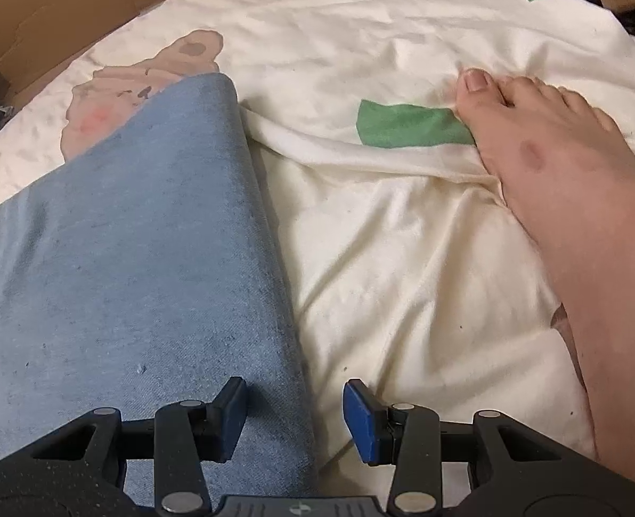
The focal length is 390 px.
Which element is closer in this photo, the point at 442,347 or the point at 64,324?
the point at 442,347

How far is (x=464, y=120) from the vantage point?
21.2 cm

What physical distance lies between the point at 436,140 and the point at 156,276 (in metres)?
0.168

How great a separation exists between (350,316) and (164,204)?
0.127 m

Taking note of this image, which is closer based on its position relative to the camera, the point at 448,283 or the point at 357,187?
the point at 448,283

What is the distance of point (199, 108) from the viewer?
0.234 metres

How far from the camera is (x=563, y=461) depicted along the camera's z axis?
0.060 m

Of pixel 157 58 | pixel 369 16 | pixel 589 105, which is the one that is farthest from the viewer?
pixel 157 58

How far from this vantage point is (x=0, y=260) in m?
0.264

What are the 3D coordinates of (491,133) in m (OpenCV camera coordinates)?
(0.092, -0.068, 0.193)

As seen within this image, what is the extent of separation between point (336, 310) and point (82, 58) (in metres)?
0.502

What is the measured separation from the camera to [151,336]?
18.8cm

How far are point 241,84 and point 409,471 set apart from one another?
288mm

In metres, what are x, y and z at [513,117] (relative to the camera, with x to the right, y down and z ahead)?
(0.105, -0.078, 0.188)

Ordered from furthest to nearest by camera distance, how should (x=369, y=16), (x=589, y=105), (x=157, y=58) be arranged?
(x=157, y=58) → (x=369, y=16) → (x=589, y=105)

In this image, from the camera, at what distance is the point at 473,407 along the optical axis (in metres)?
0.151

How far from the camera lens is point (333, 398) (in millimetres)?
165

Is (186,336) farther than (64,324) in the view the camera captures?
No

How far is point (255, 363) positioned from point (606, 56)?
0.298 meters

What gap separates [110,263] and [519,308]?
224 millimetres

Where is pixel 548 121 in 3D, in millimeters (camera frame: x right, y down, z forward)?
(119, -74, 175)

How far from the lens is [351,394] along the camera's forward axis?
0.121 meters

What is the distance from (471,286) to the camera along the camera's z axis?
0.169 metres
